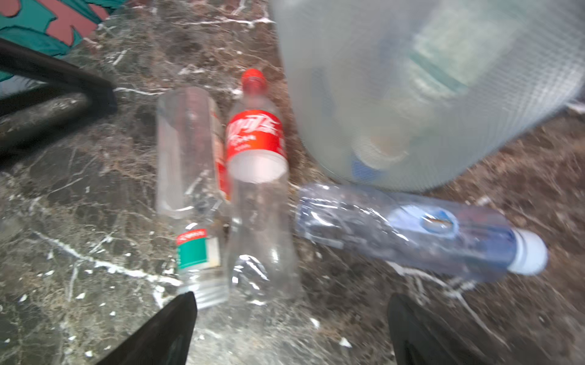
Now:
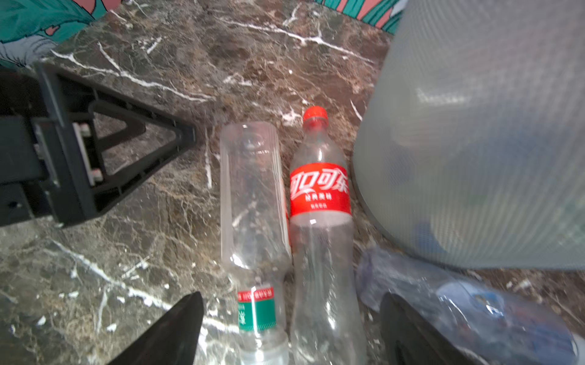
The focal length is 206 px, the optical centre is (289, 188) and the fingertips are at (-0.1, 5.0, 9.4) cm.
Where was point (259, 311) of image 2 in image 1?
[192, 249]
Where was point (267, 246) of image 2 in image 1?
[194, 189]
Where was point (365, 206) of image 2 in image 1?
[310, 155]
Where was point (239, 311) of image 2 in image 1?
[177, 255]
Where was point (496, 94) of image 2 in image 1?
out of view
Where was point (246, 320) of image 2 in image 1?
[181, 260]
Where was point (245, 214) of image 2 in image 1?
[176, 166]
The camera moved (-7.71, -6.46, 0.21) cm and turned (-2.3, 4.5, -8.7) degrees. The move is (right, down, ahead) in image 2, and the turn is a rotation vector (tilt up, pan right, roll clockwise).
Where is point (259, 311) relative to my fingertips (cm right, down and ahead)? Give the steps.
Same point in image 1: (192, 249)
Lens distortion: small
Corrected for the turn = (192, 249) rotated by (2.3, -4.5, 8.7) degrees = (165, 225)
Parallax in x = 165 - 259 = -94 px
Pixels from centre = 165 - 289 = -124 px
Depth = (focal length * move right - pixels from centre * move ahead) / parallax = (206 * (-7.71) - (-124) * 0.21) / (-94) = (-1588.26 - (-26.04)) / (-94) = -1562.22 / (-94) = 16.6 cm
Right of the camera: about -2.4 cm
Down from the camera: about 9.3 cm
Offset = (right, down, depth) - fingertips = (-2.4, 9.3, 16.6) - (-0.1, 5.0, 9.4) = (-2.3, 4.3, 7.2) cm
Is that point where the fingertips would close? no
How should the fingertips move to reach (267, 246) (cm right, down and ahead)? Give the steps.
Same point in image 1: (194, 189)
Lens distortion: small
Corrected for the turn = (194, 189) rotated by (2.3, -4.5, 8.7) degrees = (175, 164)
Parallax in x = 175 - 267 = -92 px
Pixels from centre = 175 - 289 = -114 px
Depth = (focal length * move right - pixels from centre * move ahead) / parallax = (206 * (-7.71) - (-114) * 0.21) / (-92) = (-1588.26 - (-23.94)) / (-92) = -1564.32 / (-92) = 17.0 cm
Right of the camera: about -1.9 cm
Down from the camera: about 4.5 cm
Offset = (right, down, depth) - fingertips = (-1.9, 4.5, 17.0) - (-0.1, 5.0, 9.4) = (-1.8, -0.5, 7.6) cm
Is that point where the fingertips would close? no
